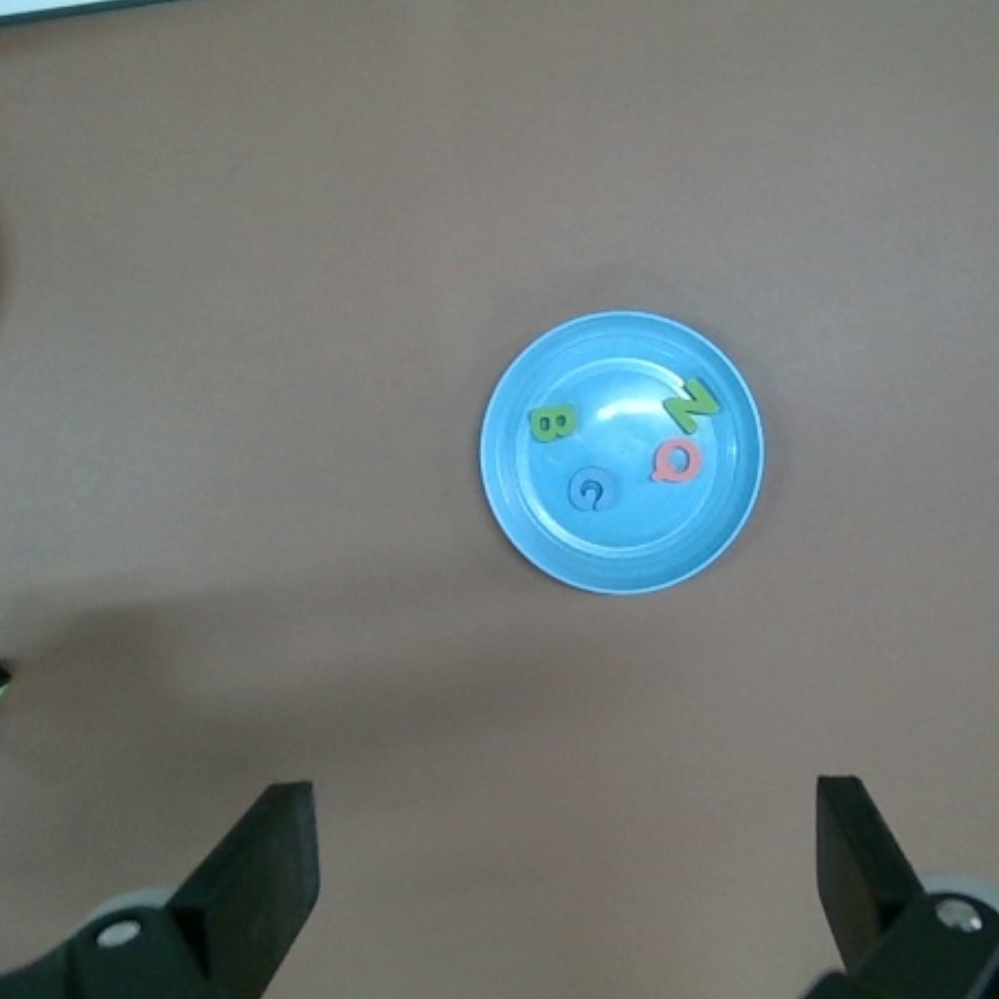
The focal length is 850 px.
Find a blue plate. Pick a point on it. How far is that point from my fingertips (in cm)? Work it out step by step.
Where the fingertips would meet: at (566, 793), depth: about 16.4 cm
Blue plate: at (624, 431), depth: about 61.4 cm
Ahead = object depth - fingertip depth = 61.4 - 16.4 = 45.0 cm
Right of the fingertips: about 1.3 cm
Down from the fingertips: about -9.8 cm
Distance = sqrt(ahead^2 + right^2 + down^2) = sqrt(45.0^2 + 1.3^2 + (-9.8)^2) = 46.1 cm
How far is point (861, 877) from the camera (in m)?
0.118
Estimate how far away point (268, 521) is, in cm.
62.0
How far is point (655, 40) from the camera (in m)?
0.604
